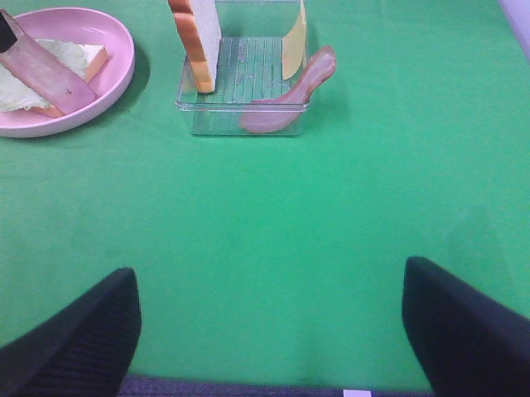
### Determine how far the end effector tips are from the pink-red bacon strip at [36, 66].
15.5 inches.

